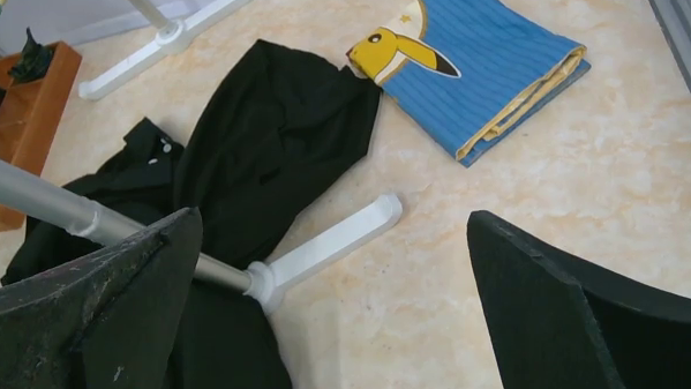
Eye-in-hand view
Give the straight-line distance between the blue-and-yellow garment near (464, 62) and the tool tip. ~0.445 metres
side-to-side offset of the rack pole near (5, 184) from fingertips 0.188 metres left
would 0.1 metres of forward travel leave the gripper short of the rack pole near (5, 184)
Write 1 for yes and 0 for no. 0
